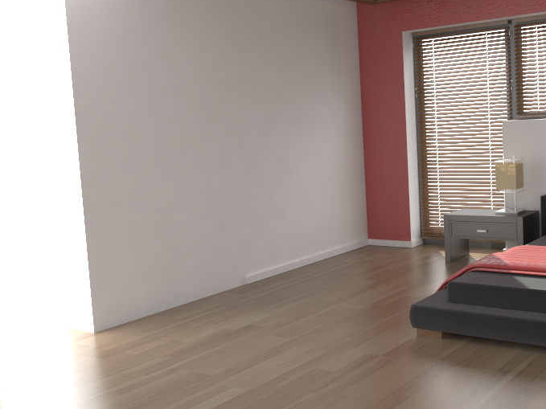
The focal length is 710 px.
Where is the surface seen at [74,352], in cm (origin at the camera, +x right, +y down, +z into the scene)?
(-119, 88, 433)

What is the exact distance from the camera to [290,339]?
14.0 ft

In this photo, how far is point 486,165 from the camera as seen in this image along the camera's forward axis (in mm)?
6654

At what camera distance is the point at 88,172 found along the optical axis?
4.65 m

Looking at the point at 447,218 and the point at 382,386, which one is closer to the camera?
the point at 382,386

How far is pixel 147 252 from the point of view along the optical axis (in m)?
5.05

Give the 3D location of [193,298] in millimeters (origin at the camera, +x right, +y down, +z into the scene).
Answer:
(-597, 707, 5401)

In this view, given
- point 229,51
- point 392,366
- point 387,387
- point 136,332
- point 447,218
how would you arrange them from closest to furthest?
point 387,387
point 392,366
point 136,332
point 229,51
point 447,218

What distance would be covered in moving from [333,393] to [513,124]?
3619 millimetres

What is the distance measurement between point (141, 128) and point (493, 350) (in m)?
2.74

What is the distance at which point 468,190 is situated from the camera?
6.72m

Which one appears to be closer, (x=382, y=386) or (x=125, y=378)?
(x=382, y=386)

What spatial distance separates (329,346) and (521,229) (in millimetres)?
2427

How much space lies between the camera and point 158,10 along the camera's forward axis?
5067mm

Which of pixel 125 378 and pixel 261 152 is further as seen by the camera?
pixel 261 152

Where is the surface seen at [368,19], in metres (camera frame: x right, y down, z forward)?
(0.95, -1.83, 6.98)

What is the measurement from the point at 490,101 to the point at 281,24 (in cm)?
209

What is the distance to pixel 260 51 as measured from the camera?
593cm

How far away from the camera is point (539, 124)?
595cm

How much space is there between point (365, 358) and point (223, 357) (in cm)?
80

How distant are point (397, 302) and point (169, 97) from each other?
2.19 metres

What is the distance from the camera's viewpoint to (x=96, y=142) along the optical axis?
15.4ft

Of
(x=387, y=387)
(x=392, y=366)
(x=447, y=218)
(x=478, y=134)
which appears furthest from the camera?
(x=478, y=134)
